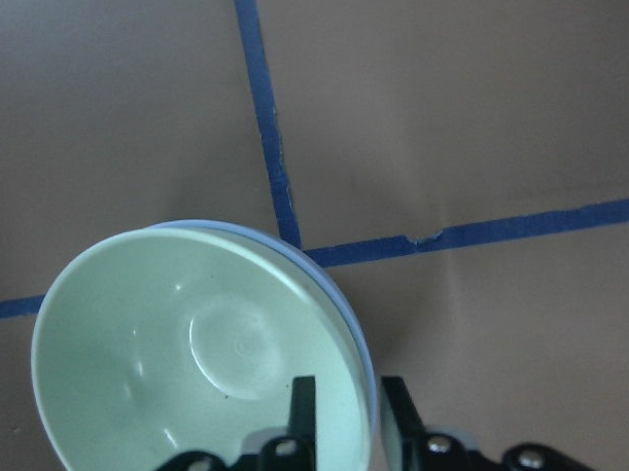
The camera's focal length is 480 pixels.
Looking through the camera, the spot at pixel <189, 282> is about 21 cm away.
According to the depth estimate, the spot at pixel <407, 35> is 20 cm from the camera.
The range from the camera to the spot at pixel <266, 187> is 22 cm.
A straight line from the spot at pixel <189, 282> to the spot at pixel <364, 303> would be 8 cm long.
